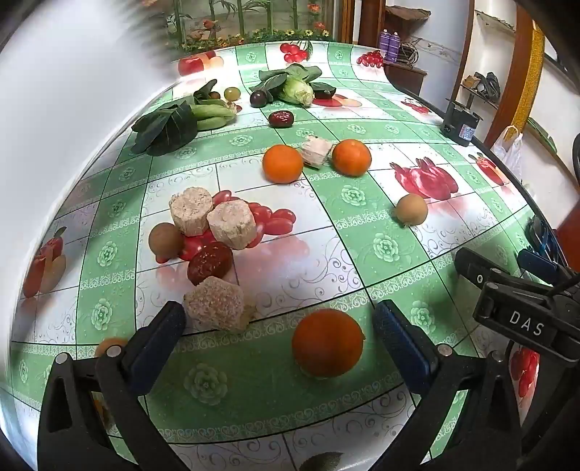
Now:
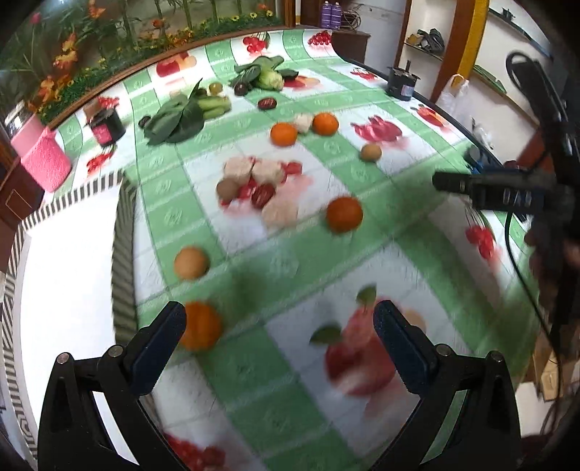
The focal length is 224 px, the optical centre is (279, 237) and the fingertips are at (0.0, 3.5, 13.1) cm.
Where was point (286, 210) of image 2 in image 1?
[224, 305]
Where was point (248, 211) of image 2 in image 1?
[184, 280]
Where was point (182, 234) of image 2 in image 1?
[107, 283]
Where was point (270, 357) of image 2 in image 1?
out of view
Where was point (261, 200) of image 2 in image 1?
[201, 272]
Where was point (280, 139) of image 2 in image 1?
[276, 170]
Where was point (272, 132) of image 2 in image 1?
[266, 158]
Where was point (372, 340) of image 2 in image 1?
out of view
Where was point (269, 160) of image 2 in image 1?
[244, 202]
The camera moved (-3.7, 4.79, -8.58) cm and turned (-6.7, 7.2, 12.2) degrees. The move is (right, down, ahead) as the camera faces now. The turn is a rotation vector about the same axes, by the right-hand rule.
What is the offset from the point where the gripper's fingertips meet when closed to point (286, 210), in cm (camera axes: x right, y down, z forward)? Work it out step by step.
Same point in image 1: (224, 305)
Lens distortion: small
Corrected for the turn = (224, 305) rotated by (6.7, -7.2, -12.2) degrees = (209, 292)
Disparity in y = 292 - 210 = 82 px
Pixels from centre = 292 - 237 = 55 px
Depth = (focal length * move down - pixels from centre * move ahead) / disparity = (224 * 4.79 - 55 * (-8.58)) / 82 = (1072.96 - (-471.9)) / 82 = 1544.86 / 82 = 18.8 cm
Right of the camera = (x - centre x) * depth / focal length = (286 - 279) * 18.8 / 224 = 0.6 cm
Down from the camera = (y - centre y) * depth / focal length = (210 - 237) * 18.8 / 224 = -2.3 cm
Offset = (right, down, depth) - fingertips = (0.6, -2.3, 18.8) - (0.0, 3.5, 13.1) = (0.6, -5.8, 5.7) cm
Would closing now pinch that exact spot? no
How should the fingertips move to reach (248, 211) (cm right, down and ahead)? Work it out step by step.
Same point in image 1: (184, 280)
Lens distortion: small
Corrected for the turn = (184, 280) rotated by (6.7, -7.2, -12.2) degrees = (161, 278)
Disparity in x = 161 - 248 = -87 px
Pixels from centre = 161 - 279 = -118 px
Depth = (focal length * move right - pixels from centre * move ahead) / disparity = (224 * (-3.7) - (-118) * (-8.58)) / (-87) = (-828.8 - 1012.44) / (-87) = -1841.24 / (-87) = 21.2 cm
Right of the camera ≈ -2.9 cm
Down from the camera ≈ -2.6 cm
Offset = (right, down, depth) - fingertips = (-2.9, -2.6, 21.2) - (0.0, 3.5, 13.1) = (-2.9, -6.1, 8.1) cm
Would closing now pinch that exact spot? no
